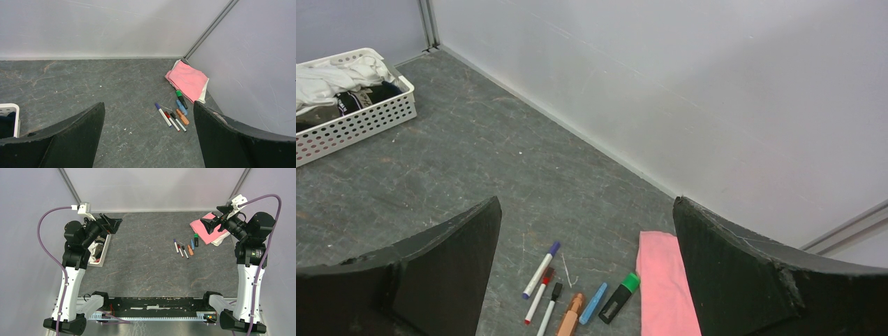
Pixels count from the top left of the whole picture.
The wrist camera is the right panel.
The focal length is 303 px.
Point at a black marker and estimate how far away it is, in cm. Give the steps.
Location: (615, 301)
Opposite edges: (602, 319), (637, 275)
Apparent size = √((637 - 602)² + (319 - 275)²) = 56 px
True size ≈ 10.5 cm
Distance from the camera = focal length · true size / apparent size = 303 · 10.5 / 56 = 56.8 cm
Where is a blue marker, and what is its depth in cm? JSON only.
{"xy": [594, 302], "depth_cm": 53.8}
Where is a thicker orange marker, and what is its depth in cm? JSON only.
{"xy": [572, 312], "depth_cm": 53.0}
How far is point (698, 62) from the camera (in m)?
0.56
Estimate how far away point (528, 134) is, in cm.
78.8
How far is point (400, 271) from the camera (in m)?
0.07
